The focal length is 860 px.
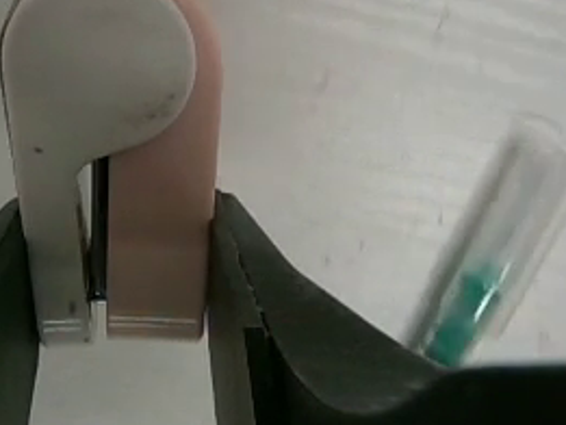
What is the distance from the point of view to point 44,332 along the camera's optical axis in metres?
0.131

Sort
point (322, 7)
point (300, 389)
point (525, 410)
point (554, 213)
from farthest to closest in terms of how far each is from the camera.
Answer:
point (554, 213), point (322, 7), point (300, 389), point (525, 410)

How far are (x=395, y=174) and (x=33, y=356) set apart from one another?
0.083 meters

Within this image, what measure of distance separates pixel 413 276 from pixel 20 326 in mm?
94

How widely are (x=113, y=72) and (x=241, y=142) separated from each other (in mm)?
70

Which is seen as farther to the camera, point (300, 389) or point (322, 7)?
point (322, 7)

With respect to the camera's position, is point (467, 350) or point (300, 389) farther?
point (467, 350)

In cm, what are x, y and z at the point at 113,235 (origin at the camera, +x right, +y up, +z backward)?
(-2.4, -0.3, -12.3)

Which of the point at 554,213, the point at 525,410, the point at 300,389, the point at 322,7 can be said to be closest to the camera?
the point at 525,410

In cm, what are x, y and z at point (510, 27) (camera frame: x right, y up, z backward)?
(4.3, 3.6, -16.9)

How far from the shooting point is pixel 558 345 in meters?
0.201

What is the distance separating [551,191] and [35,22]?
0.119 m

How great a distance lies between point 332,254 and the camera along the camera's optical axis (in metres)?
0.189

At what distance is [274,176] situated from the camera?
180mm

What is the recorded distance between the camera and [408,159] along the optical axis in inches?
7.09

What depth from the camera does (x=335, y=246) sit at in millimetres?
188

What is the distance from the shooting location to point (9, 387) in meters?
0.117

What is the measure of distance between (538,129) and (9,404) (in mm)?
115

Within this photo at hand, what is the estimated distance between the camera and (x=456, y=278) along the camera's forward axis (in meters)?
0.192

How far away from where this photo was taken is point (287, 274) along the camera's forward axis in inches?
4.22

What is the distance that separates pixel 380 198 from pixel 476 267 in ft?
0.085

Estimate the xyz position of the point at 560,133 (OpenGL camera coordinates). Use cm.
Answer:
(5.4, 1.6, -17.9)
